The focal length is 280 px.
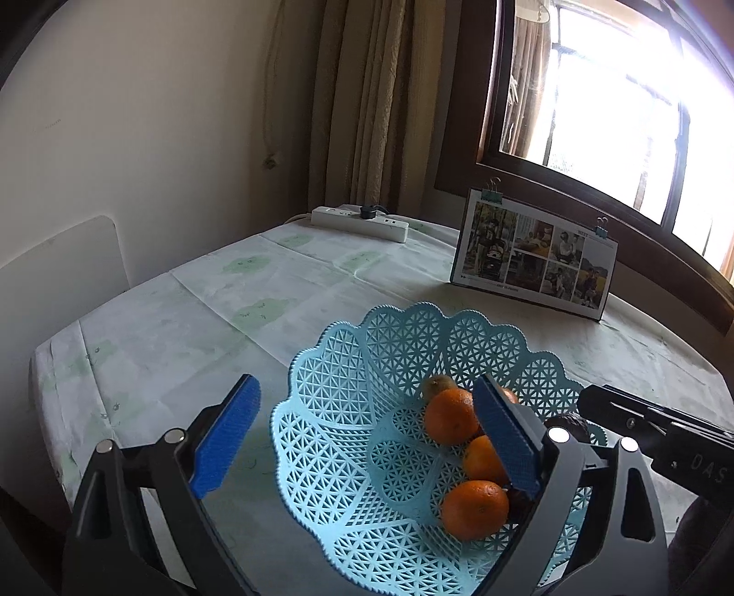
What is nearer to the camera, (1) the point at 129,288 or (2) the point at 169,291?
(2) the point at 169,291

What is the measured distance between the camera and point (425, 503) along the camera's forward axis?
142 millimetres

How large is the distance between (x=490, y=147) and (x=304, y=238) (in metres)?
0.736

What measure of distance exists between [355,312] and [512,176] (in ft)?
2.312

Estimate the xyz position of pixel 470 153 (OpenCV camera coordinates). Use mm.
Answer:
(324, -448, 729)

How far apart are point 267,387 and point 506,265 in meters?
0.357

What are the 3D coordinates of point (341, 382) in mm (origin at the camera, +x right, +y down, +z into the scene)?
(-16, 58, 194)

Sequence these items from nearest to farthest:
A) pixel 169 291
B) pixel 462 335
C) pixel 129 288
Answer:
1. pixel 462 335
2. pixel 169 291
3. pixel 129 288

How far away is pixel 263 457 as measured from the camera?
0.159 metres

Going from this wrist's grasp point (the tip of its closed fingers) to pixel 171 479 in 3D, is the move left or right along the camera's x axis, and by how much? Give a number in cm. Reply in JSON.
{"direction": "left", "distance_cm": 4.8}

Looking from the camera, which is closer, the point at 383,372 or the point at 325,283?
the point at 383,372

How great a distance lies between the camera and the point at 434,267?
438mm

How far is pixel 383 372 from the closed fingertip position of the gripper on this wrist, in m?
0.091

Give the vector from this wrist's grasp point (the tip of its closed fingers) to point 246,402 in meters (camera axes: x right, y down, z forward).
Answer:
(-0.046, 0.005, -0.032)

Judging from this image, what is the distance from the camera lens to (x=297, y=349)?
0.822 feet

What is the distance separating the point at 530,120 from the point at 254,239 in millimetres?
1088

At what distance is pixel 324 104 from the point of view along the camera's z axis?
0.695 meters

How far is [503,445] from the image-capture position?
79 mm

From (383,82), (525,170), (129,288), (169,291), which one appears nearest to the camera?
(169,291)

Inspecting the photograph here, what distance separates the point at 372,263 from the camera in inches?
16.61

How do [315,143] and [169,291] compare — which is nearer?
[169,291]

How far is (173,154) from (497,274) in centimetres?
71.5

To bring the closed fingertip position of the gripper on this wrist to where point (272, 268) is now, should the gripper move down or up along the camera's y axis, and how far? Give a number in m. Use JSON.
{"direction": "up", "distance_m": 0.079}

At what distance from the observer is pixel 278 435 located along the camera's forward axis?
0.124 metres

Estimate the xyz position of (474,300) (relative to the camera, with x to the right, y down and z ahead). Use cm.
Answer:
(15.3, -0.1, 37.0)

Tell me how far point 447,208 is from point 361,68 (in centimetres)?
52.5

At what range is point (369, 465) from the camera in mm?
165
